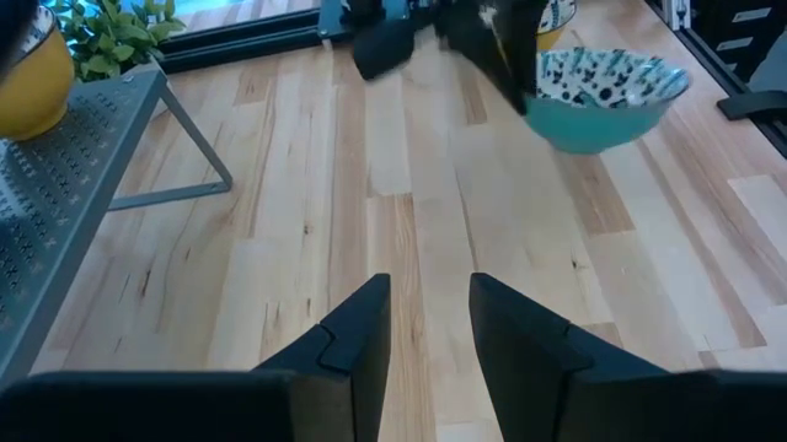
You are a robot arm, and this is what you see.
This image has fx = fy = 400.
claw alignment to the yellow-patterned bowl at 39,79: Left by 0.242 metres, then up by 0.057 metres
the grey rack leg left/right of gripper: Left
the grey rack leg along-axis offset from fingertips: 0.315 metres
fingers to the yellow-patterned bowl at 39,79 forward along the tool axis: 0.175 metres
